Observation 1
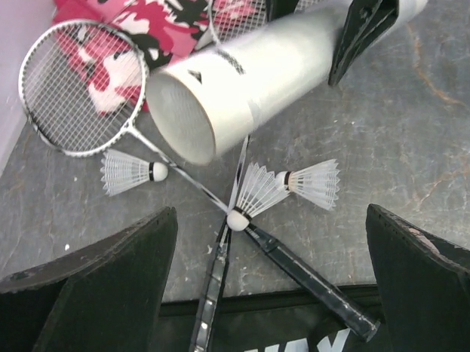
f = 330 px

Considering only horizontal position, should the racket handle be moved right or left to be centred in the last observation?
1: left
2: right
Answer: 1
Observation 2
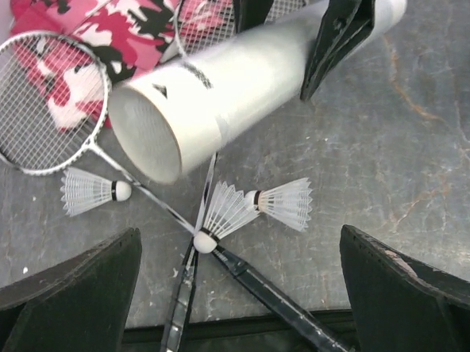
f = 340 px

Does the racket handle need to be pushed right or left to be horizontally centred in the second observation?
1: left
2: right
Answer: 1
